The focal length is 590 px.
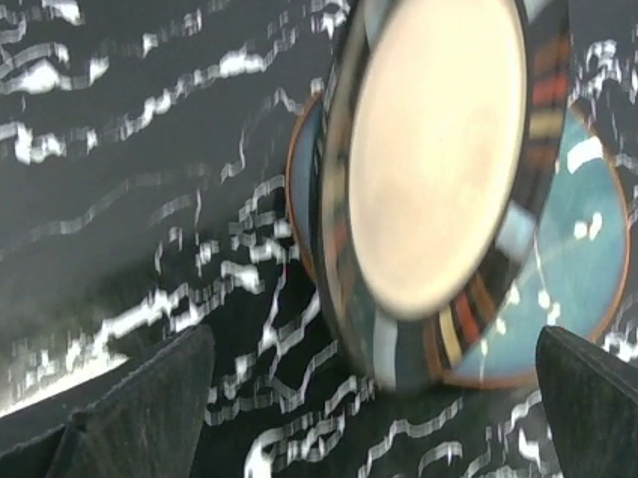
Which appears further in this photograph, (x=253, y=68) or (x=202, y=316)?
(x=253, y=68)

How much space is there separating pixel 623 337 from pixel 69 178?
0.341 m

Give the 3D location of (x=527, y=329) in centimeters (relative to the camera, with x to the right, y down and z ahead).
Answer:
(12.0, 5.2, 32.7)

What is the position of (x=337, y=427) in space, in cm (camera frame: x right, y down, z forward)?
(1.0, 9.9, 30.5)

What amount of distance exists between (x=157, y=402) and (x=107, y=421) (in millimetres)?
21

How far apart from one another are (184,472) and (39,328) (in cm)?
19.7

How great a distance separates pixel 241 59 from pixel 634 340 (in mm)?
306

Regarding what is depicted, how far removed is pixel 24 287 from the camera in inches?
11.86

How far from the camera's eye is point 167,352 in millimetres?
124

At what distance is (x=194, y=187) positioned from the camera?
338mm

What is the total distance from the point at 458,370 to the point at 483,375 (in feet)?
0.050

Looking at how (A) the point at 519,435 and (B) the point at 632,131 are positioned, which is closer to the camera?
(A) the point at 519,435

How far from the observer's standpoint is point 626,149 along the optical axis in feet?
1.361

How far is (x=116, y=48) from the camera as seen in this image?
0.359m

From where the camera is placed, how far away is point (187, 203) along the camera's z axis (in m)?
0.333

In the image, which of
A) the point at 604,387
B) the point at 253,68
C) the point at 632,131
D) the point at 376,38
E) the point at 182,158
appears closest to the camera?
the point at 604,387

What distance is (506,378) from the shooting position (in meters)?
0.305

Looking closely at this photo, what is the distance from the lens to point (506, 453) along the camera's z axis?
0.316 metres

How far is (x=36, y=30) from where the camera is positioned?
35.3 centimetres

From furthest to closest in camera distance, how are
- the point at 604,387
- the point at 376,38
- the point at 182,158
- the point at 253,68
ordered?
1. the point at 253,68
2. the point at 182,158
3. the point at 376,38
4. the point at 604,387

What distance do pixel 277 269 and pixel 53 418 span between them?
0.240m

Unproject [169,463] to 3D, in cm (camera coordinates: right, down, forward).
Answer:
(-3.0, 4.6, 12.0)

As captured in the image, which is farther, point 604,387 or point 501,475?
point 501,475
